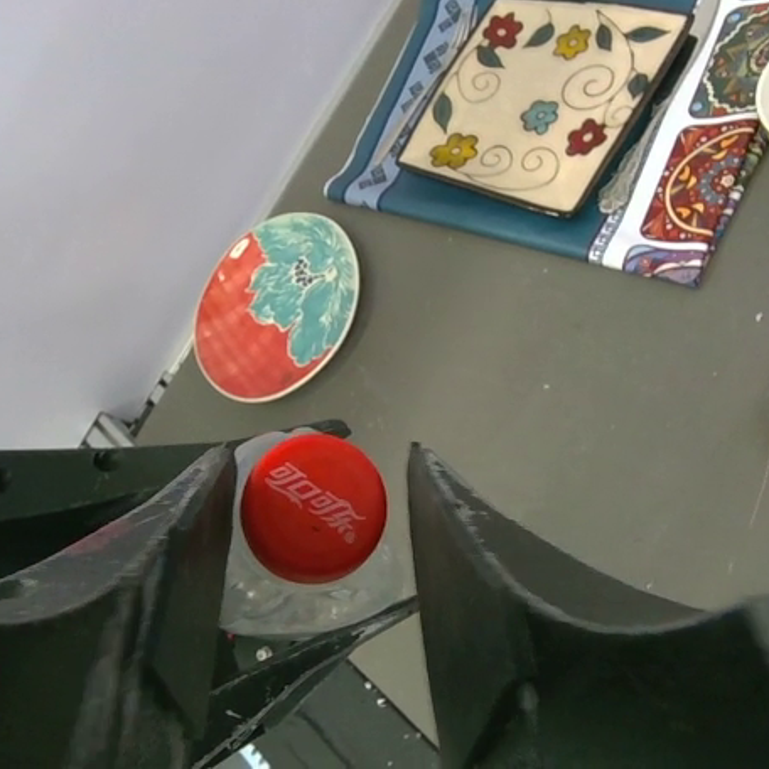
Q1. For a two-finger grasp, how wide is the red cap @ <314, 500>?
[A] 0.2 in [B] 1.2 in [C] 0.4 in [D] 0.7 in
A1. B

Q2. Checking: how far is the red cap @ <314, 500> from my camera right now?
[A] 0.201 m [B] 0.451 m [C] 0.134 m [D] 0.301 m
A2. C

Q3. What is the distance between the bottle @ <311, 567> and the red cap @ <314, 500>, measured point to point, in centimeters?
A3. 1.3 cm.

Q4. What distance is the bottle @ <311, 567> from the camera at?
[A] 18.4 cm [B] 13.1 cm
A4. B

